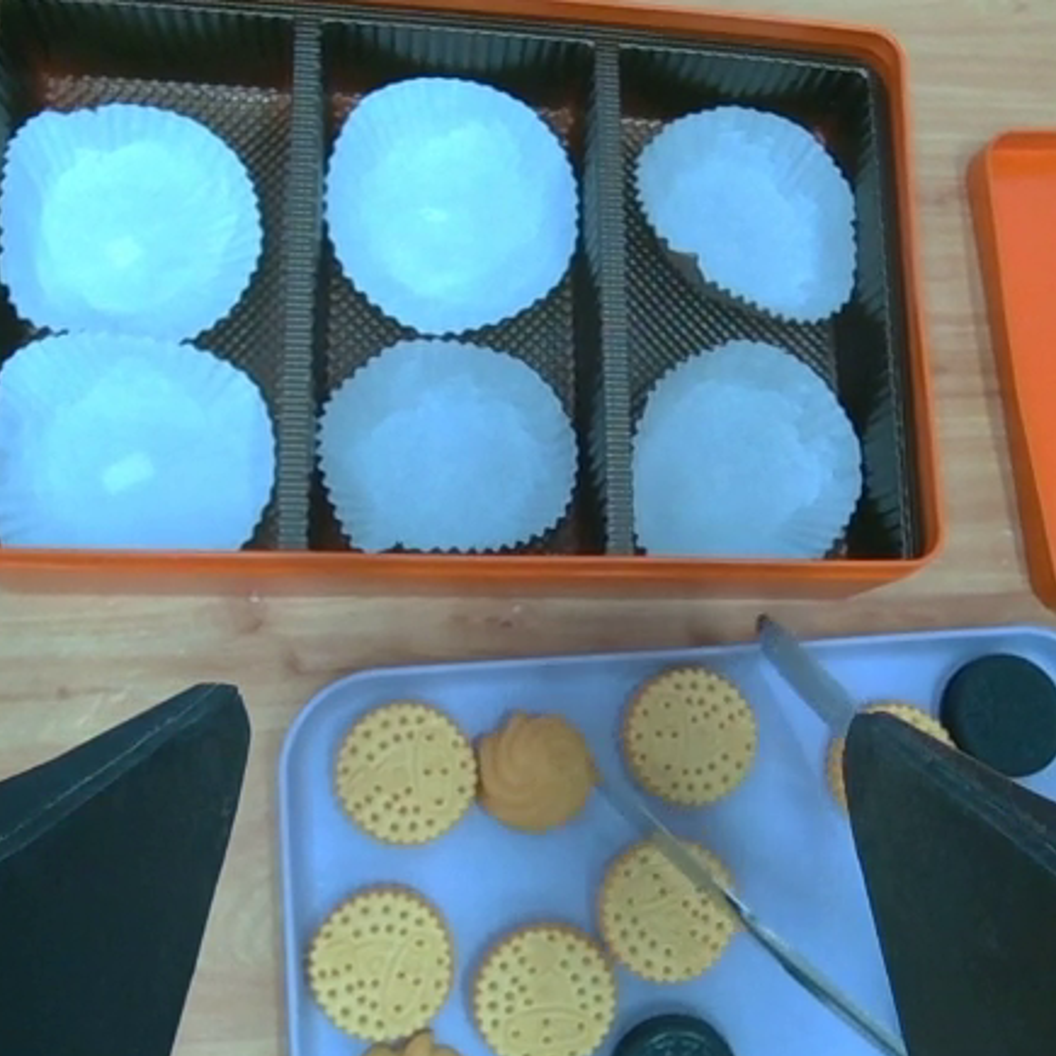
Operator: Say the depth of the golden cookie at (x=401, y=763). Report lengths in cm. Leave out the unit.
Robot: 35.1
Operator: Estimate the golden cookie at (x=401, y=763)'s real width, not how big it looks in the image. Report lengths in cm. Leave out the unit.
Robot: 4.6
Operator: What's the range from the camera to the orange box at (x=251, y=66) in cm? Leave out the unit.
Robot: 37.2
